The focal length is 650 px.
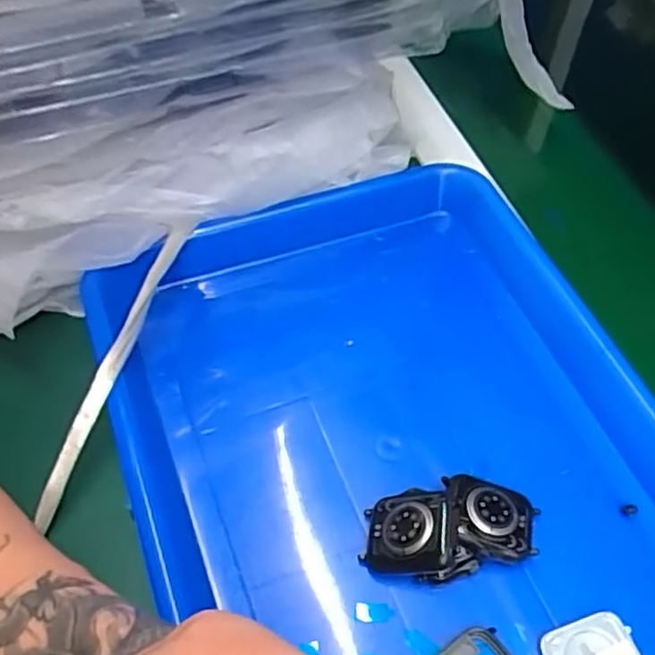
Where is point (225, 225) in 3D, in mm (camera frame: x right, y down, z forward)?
(-58, -55, 394)

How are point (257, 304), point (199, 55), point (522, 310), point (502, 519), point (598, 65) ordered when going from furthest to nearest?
point (598, 65), point (257, 304), point (522, 310), point (199, 55), point (502, 519)

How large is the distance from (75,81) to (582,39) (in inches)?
32.33

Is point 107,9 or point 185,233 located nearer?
point 107,9

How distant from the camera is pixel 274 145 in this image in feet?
1.255

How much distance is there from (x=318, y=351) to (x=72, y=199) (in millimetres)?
183

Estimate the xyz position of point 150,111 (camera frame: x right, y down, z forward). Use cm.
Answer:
(-8.5, -10.2, 34.9)

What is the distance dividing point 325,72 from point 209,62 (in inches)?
2.40

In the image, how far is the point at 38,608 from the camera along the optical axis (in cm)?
21.5

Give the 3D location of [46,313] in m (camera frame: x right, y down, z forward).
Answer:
(-0.161, -0.003, 0.392)

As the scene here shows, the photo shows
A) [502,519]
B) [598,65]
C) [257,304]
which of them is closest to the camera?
[502,519]

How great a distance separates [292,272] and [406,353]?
0.108 m

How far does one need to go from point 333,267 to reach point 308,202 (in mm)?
48

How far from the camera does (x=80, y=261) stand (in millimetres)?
364

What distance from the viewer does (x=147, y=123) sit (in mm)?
353

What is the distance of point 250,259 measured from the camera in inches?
16.22

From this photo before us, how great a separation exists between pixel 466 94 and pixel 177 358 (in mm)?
334

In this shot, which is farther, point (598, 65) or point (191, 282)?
point (598, 65)

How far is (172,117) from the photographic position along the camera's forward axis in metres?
0.358

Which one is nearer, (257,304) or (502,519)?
(502,519)

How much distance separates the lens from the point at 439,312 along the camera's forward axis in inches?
18.29

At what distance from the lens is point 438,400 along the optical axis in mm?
485

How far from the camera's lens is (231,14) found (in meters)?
0.318
